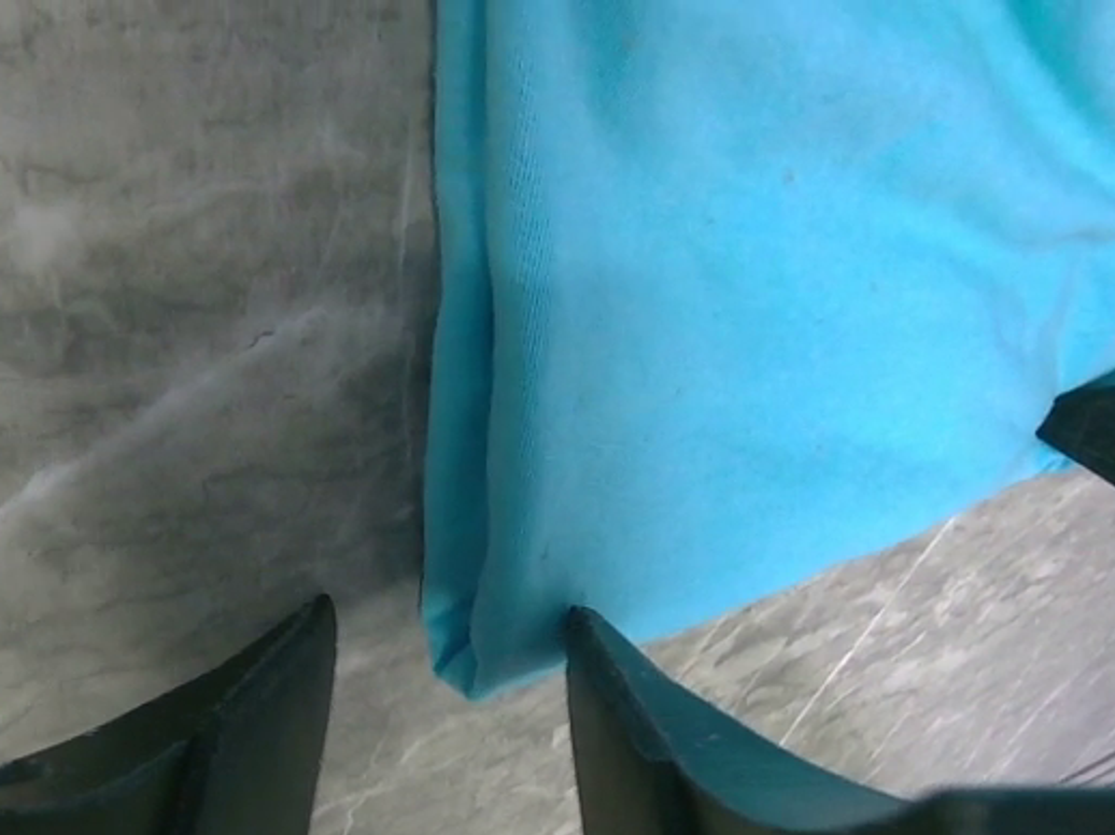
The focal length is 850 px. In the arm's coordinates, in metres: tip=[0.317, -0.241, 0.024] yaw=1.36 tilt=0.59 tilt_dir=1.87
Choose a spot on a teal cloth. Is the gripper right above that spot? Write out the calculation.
Teal cloth: at (788, 259)
Going straight down, the gripper lands at: (440, 612)
Offset right in the picture ≈ 0.064 m
Offset up in the picture ≈ 0.056 m
Picture right, in the arm's axes = (cos(yaw), sin(yaw)) = (cos(1.36), sin(1.36)) = (0.209, 0.978)
Picture up, in the arm's axes = (-sin(yaw), cos(yaw)) = (-0.978, 0.209)
Move = offset right * picture right + offset up * picture up = 0.064 * (0.209, 0.978) + 0.056 * (-0.978, 0.209) = (-0.041, 0.074) m
Goal = tip + move = (0.317, -0.241) + (-0.041, 0.074) = (0.276, -0.167) m
Distance to move = sqrt((-0.041)^2 + 0.074^2) = 0.085 m
Lined up (within 0.02 m)? 0.085 >= 0.02, so no
